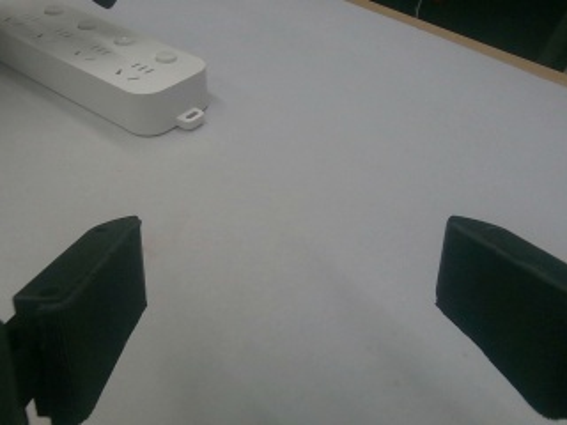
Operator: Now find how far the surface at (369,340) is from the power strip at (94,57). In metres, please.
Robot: Looks like 0.244 metres.
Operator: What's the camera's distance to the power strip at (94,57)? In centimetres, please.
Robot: The power strip at (94,57) sits about 25.0 centimetres away.
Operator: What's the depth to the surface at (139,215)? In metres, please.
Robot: About 0.197 metres from the camera.
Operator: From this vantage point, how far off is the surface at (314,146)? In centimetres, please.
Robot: Around 26.3 centimetres.
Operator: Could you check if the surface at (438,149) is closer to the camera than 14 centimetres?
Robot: no
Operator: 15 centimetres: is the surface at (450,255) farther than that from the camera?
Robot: no
